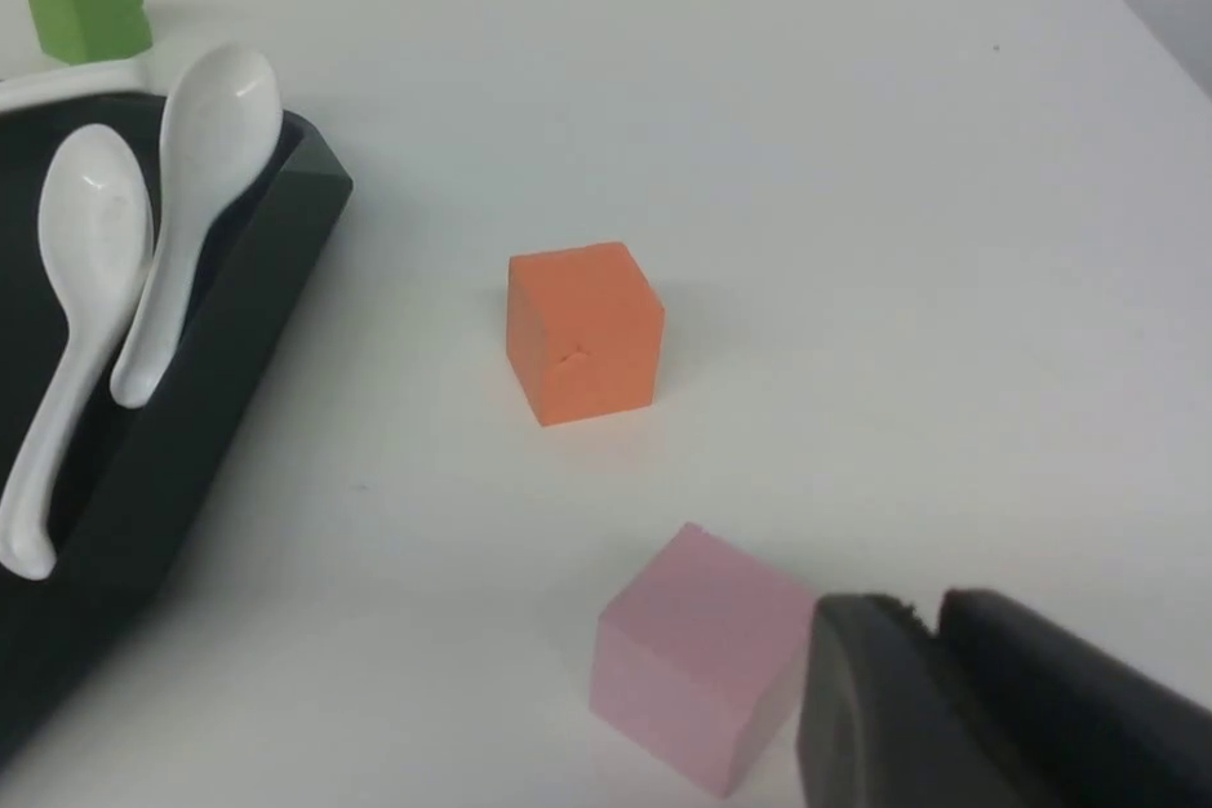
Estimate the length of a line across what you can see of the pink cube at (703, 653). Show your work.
Physical size: about 4.7 cm
Edge pixels: (639, 744), (767, 563)
Size in pixels = sqrt((767 - 639)^2 + (744 - 563)^2) = 222 px
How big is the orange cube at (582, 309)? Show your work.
Physical size: about 4.7 cm
Edge pixels: (573, 248), (598, 417)
Size in pixels = sqrt((598 - 573)^2 + (417 - 248)^2) = 171 px
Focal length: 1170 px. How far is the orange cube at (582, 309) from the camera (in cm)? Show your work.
Distance = focal length * physical size / size in pixels = 1170 * 4.7 / 171 = 32.2 cm
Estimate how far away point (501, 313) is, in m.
0.361
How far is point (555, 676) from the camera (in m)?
0.263
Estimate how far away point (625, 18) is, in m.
0.508
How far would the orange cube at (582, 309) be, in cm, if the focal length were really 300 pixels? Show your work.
Distance = focal length * physical size / size in pixels = 300 * 4.7 / 171 = 8.2 cm
